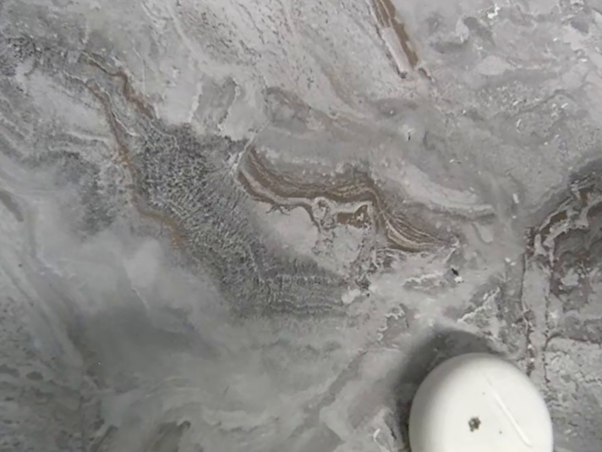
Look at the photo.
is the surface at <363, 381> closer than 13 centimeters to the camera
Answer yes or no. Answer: no
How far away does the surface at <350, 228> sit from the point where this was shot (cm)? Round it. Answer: 21 centimeters
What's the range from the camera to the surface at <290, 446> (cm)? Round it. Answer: 18 centimeters
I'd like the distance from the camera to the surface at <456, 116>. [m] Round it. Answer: 0.24 meters
